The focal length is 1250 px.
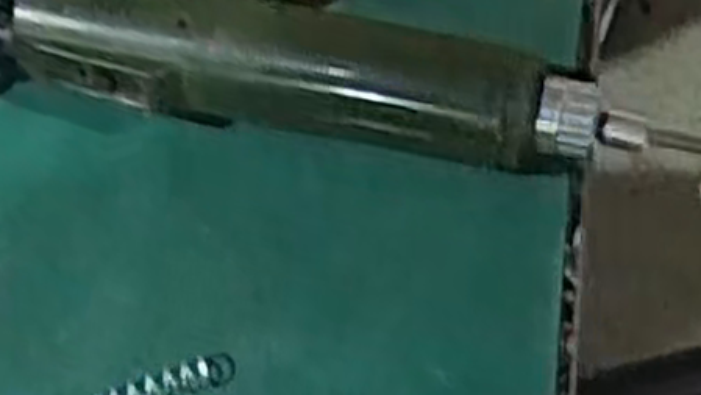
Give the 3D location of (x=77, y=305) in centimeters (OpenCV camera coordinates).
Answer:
(-9.0, 3.6, 42.0)

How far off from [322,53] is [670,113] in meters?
0.83

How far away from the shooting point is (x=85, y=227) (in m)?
0.43

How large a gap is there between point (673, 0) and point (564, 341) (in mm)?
883

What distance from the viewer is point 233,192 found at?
0.43 meters

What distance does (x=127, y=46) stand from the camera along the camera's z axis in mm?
424

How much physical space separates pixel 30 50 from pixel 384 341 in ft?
0.51

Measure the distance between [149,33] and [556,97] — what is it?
0.14 meters

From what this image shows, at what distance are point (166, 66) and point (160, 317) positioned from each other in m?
0.08

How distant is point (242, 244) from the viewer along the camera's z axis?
0.42 metres

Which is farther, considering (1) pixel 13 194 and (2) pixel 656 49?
(2) pixel 656 49

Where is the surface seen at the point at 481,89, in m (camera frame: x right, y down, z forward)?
(0.043, -0.036, 0.413)

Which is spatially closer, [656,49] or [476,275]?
[476,275]

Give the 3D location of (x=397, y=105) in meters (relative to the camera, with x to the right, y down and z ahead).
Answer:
(0.016, -0.031, 0.419)

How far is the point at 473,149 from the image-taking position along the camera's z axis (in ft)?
1.39

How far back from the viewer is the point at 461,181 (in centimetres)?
42.9

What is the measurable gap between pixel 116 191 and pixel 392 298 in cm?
10.4

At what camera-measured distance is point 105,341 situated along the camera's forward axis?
1.348 feet

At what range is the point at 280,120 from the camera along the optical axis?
1.408 ft

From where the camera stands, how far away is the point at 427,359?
404 mm
